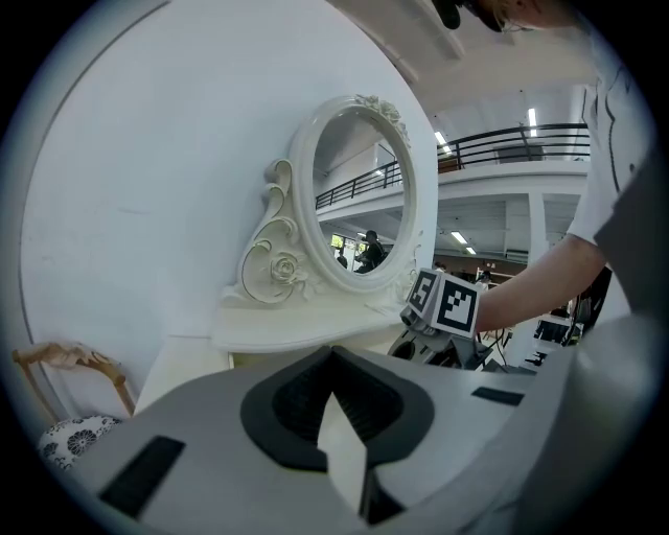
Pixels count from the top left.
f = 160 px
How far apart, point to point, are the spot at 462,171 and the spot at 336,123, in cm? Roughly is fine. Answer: 297 cm
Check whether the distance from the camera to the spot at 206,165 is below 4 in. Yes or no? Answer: No.
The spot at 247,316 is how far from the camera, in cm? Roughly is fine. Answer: It's 27 cm away.
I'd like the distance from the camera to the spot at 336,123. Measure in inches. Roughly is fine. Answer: About 14 in.
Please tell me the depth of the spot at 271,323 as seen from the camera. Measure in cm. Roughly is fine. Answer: The depth is 27 cm.
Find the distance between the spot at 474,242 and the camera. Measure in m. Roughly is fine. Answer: That's 4.26 m.
